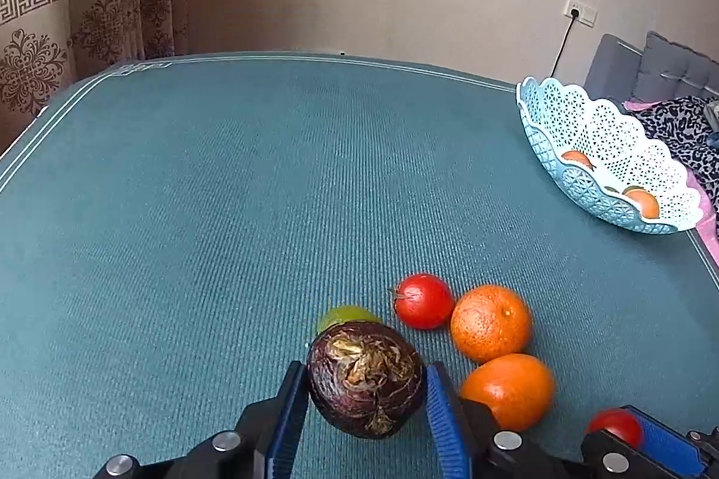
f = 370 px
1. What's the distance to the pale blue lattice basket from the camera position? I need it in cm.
33.8
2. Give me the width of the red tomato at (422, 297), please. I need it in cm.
2.9
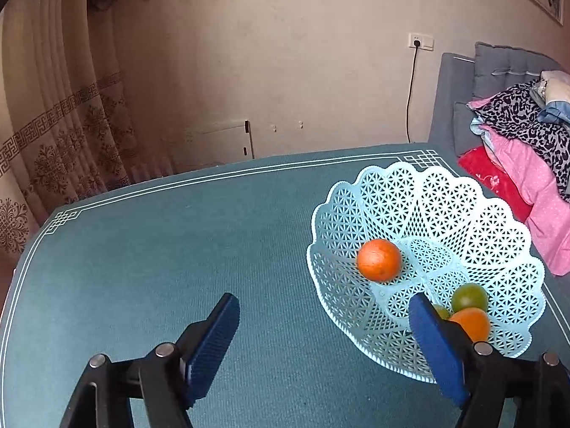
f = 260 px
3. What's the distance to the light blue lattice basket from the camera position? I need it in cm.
25.8
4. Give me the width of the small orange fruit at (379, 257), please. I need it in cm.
3.9
